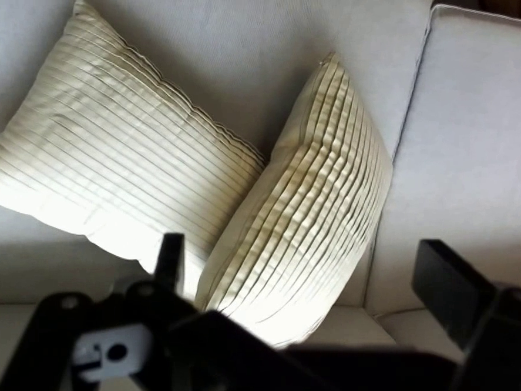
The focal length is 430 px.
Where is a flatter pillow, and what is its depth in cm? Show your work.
Location: (112, 160)
Endpoints: (72, 232), (179, 89)
Span in pixels = sqrt((179 - 72)^2 + (232 - 89)^2) = 179 px
Real span: about 24.5 cm
Depth = focal length * real span / span in pixels = 430 * 24.5 / 179 = 58.9 cm
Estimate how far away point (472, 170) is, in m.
0.89
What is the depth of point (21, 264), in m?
0.67
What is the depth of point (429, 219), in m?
0.89
